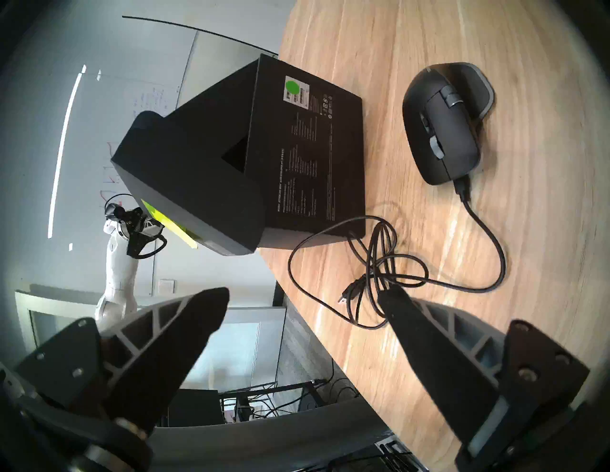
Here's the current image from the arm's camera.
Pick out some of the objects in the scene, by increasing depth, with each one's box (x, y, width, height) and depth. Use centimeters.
- black computer mouse: [403, 63, 90, 122]; 16.0 cm
- black cardboard box: [112, 55, 253, 200]; 24.3 cm

